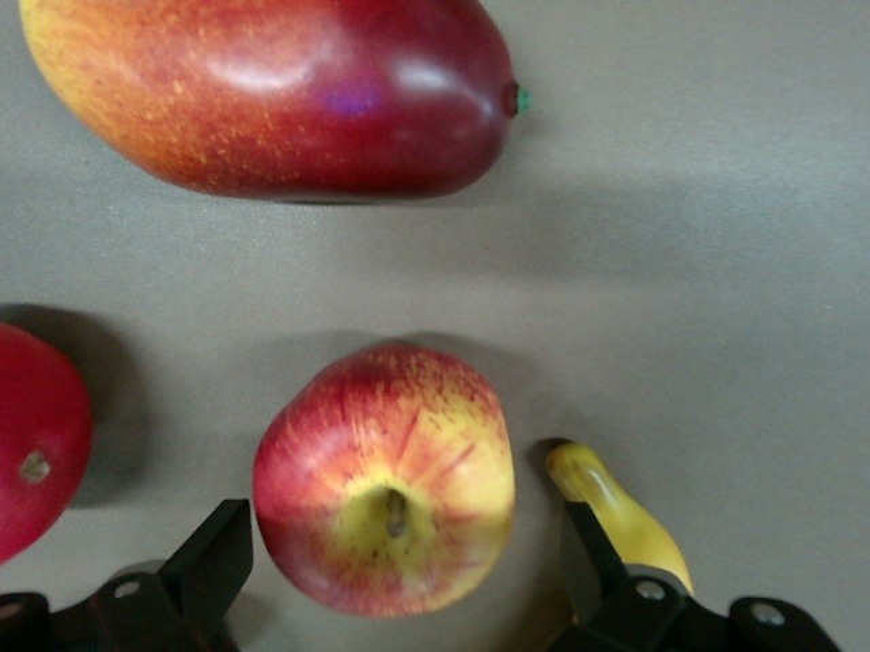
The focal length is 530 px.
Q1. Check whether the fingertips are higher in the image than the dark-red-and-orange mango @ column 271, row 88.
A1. No.

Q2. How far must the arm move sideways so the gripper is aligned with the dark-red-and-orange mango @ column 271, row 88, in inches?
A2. Something like 1.0 inches to the left.

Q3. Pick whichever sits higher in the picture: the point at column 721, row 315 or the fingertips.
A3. In the picture, the point at column 721, row 315 appears higher than the fingertips.

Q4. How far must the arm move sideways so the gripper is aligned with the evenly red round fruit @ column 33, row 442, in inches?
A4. Something like 3.9 inches to the left.

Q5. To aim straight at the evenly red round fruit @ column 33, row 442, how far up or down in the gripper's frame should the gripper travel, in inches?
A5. It's 1.4 inches up.

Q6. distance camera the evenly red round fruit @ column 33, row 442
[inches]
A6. 5.5 inches, roughly.

